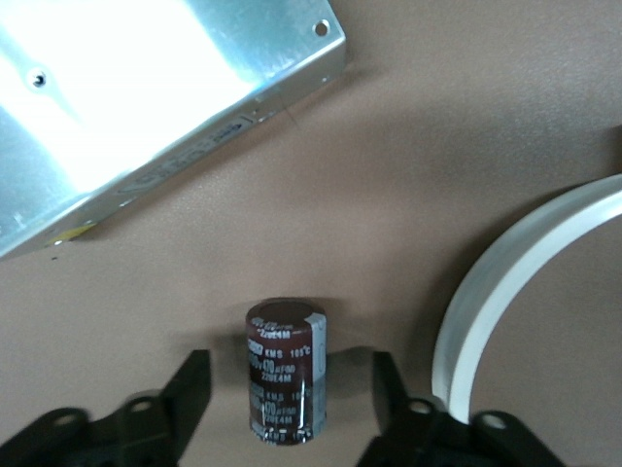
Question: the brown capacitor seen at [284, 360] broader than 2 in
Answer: No.

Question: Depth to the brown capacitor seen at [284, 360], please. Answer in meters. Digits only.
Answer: 0.128

